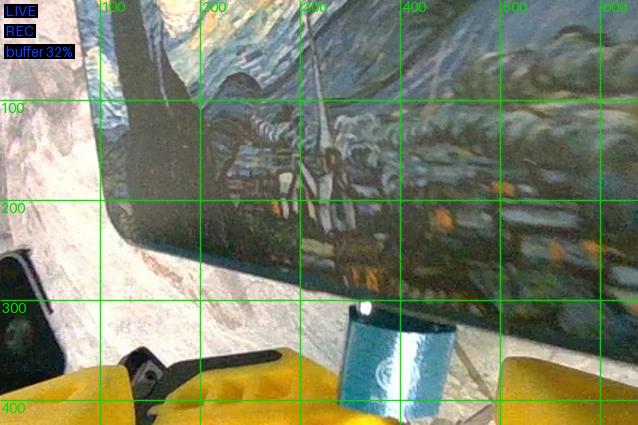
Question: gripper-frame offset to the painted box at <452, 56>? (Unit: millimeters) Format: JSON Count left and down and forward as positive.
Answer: {"left_mm": -17, "down_mm": -54, "forward_mm": 5}

